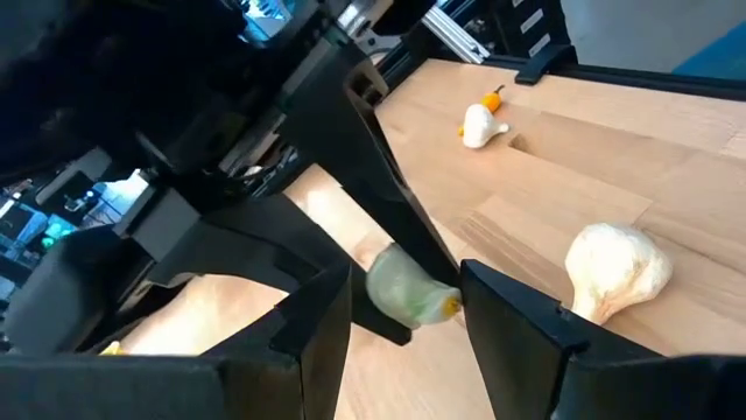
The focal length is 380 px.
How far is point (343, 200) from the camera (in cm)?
43.2
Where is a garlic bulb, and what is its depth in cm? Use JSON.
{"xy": [618, 266], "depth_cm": 18.0}
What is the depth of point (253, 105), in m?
0.11
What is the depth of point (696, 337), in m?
0.18
